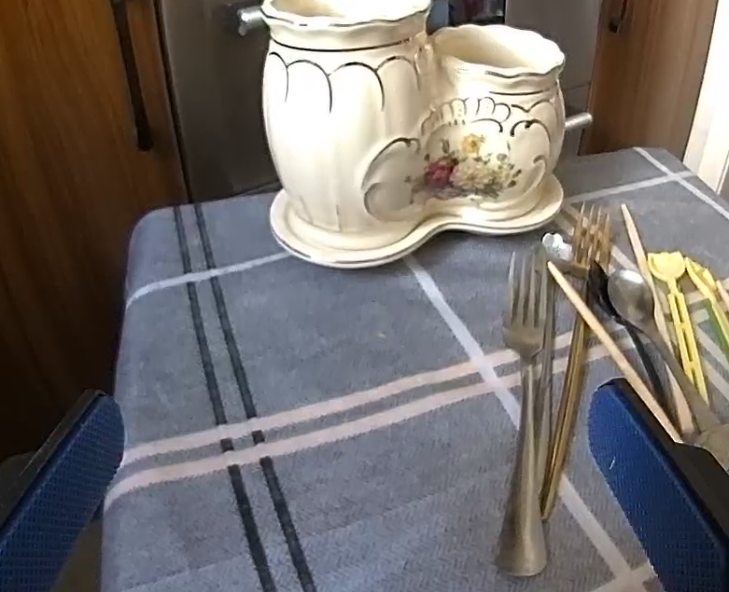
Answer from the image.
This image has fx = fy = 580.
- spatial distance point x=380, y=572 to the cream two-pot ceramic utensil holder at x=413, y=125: 0.199 m
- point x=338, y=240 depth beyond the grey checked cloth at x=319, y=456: 0.071 m
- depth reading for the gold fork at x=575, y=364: 0.280 m
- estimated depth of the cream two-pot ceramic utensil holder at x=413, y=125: 0.265 m
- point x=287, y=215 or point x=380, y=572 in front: point x=380, y=572
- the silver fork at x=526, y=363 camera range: 0.281 m
